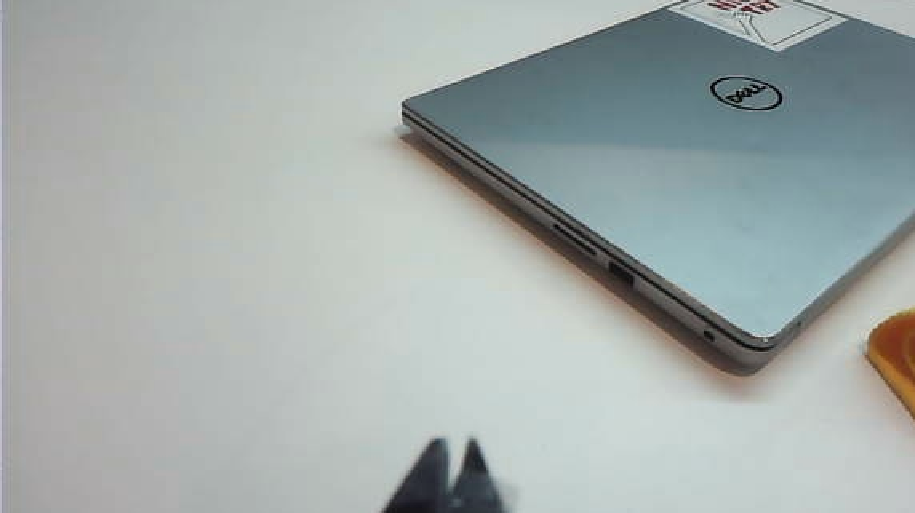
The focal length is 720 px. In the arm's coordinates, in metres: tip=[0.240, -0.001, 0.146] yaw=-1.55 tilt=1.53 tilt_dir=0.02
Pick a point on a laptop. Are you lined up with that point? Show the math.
Laptop: pixel (733, 144)
Where the gripper would land if lowered straight down: below the image
Gap right in the image: about 0.114 m
Gap up in the image: about 0.263 m
Image right, in the arm's axes = (cos(yaw), sin(yaw)) = (cos(-1.55), sin(-1.55)) = (0.021, -1.000)
Image up, in the arm's axes = (-sin(yaw), cos(yaw)) = (1.000, 0.021)
Move = gap right * image right + gap up * image up = 0.114 * (0.021, -1.000) + 0.263 * (1.000, 0.021) = (0.265, -0.108) m
New position = tip + move = (0.240, -0.001) + (0.265, -0.108) = (0.505, -0.109) m
Distance to move = sqrt(0.265^2 + (-0.108)^2) = 0.286 m
Lined up (within 0.02 m)? 0.286 >= 0.02, so no
